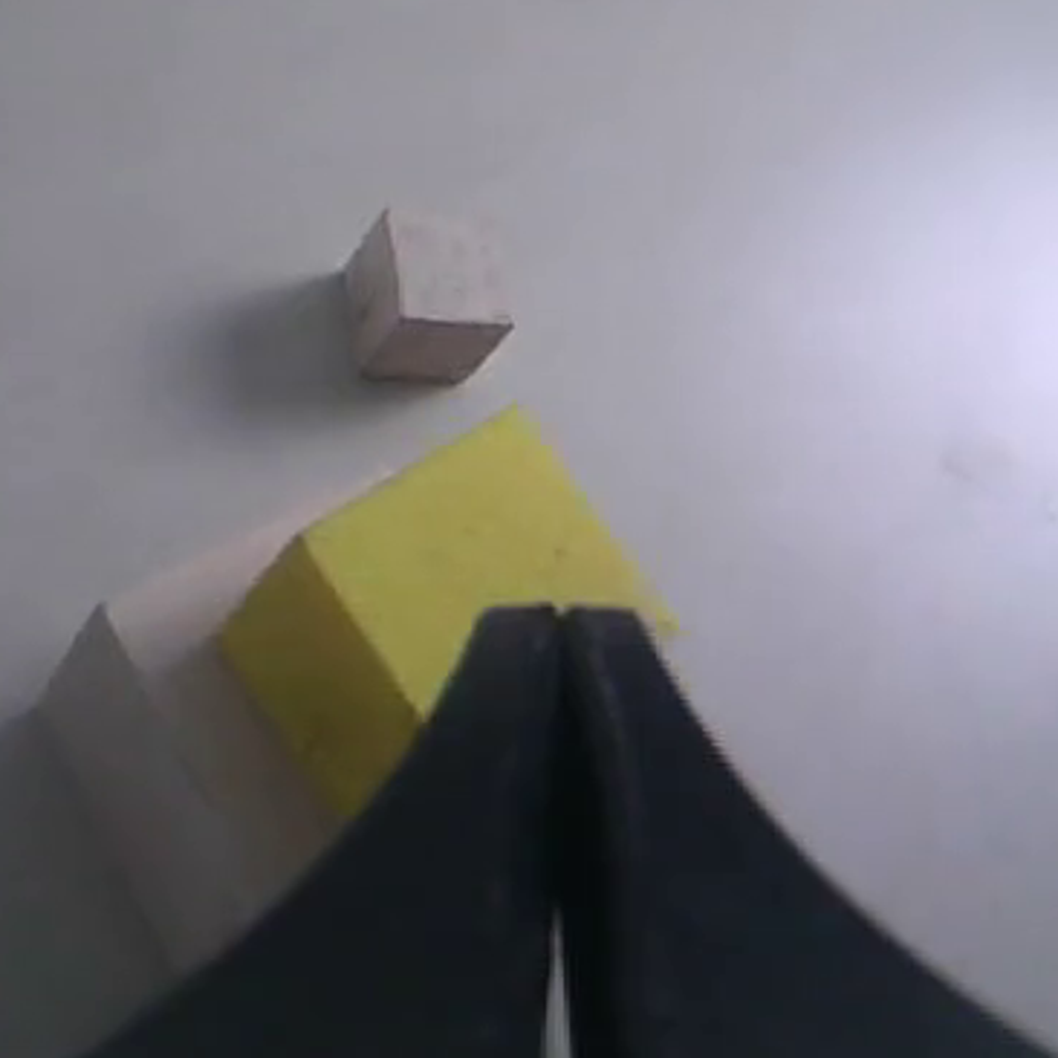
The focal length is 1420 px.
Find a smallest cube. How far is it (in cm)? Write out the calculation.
Location: (426, 299)
Edge pixels: (429, 215), (429, 383)
Span in pixels = 383 − 215 = 168 px
True span ≈ 5.5 cm
Depth = focal length × true span ÷ span in pixels = 1420 × 5.5 ÷ 168 = 46.5 cm
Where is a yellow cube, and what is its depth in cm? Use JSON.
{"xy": [435, 588], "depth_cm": 27.2}
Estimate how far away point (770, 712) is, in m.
0.46
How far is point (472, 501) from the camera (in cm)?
28.4
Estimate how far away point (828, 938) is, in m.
0.07
